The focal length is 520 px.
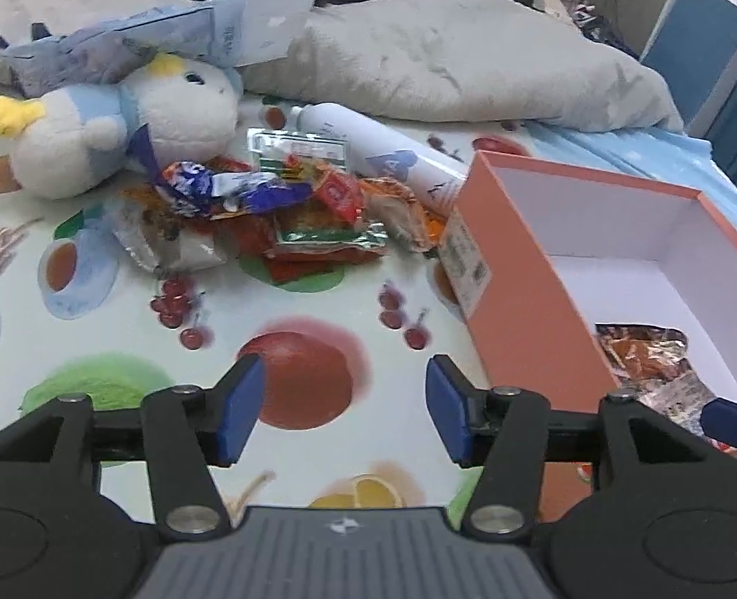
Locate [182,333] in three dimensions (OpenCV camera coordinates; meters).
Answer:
(-0.136, 0.027, 0.362)

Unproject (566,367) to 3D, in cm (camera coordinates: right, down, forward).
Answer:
(12.6, 4.6, 31.2)

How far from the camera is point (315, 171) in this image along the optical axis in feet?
1.391

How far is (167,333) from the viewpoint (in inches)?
14.11

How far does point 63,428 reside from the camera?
0.262ft

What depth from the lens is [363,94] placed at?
60.4 cm

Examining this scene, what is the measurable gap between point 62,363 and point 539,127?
728mm

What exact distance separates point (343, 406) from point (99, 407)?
0.550 feet

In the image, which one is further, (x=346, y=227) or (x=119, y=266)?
(x=346, y=227)

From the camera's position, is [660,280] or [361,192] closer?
[361,192]

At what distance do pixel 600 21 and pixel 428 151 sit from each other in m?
1.871

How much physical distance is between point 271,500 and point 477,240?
26.3 centimetres

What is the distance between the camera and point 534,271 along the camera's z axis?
1.149 ft

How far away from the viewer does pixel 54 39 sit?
13.49 inches

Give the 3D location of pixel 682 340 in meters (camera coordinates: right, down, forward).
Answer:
(0.312, 0.049, 0.445)

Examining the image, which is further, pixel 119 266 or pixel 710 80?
pixel 710 80

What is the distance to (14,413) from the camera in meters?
0.274

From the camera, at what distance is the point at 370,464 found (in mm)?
333

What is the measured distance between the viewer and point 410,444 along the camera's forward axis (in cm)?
35.1

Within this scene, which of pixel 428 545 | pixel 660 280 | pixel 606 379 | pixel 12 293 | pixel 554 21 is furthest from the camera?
pixel 554 21

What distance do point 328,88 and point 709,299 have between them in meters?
0.535

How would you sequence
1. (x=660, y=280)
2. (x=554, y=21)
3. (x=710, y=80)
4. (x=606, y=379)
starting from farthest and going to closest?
(x=710, y=80)
(x=554, y=21)
(x=660, y=280)
(x=606, y=379)

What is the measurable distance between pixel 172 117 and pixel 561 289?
1.117ft
